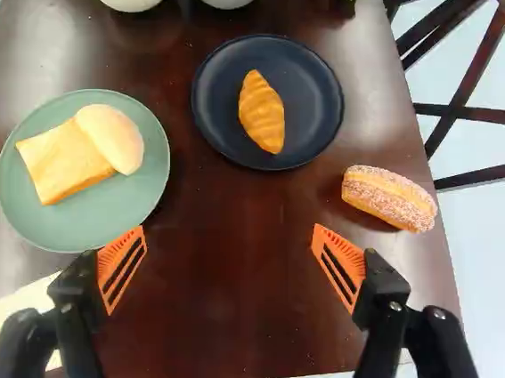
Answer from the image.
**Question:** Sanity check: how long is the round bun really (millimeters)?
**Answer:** 107 millimetres

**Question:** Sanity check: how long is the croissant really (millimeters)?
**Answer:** 120 millimetres

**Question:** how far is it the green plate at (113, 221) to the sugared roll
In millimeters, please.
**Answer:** 389 millimetres

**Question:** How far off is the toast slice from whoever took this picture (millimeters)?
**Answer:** 314 millimetres

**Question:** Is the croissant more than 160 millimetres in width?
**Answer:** Nope

